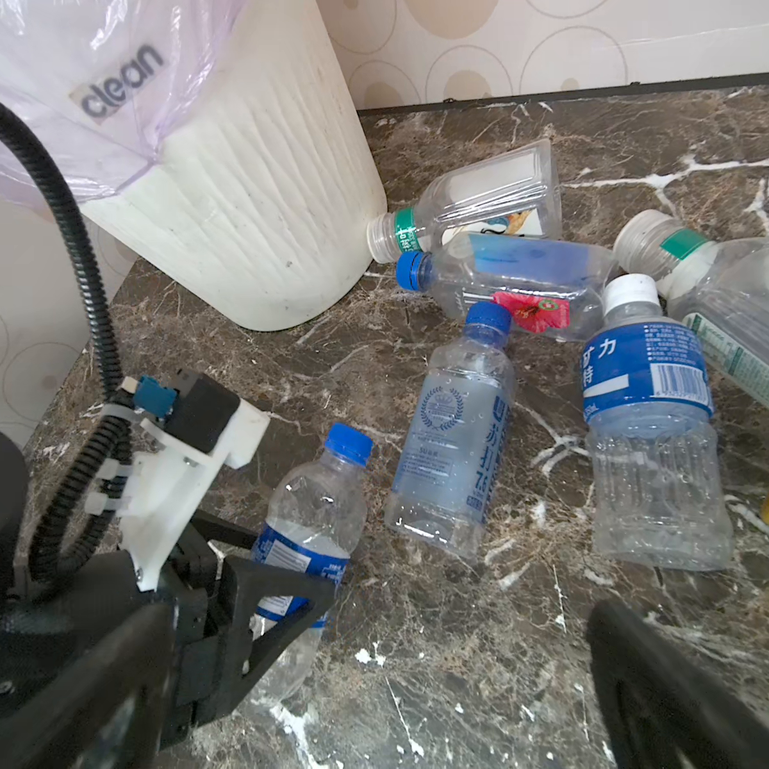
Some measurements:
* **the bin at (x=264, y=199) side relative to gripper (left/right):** left
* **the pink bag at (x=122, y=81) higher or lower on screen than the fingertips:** higher
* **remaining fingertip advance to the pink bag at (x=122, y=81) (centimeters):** 20
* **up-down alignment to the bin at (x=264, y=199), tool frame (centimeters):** 6 up
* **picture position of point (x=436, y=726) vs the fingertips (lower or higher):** lower
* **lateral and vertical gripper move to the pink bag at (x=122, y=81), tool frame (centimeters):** 13 left and 12 up
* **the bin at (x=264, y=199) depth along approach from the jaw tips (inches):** 11
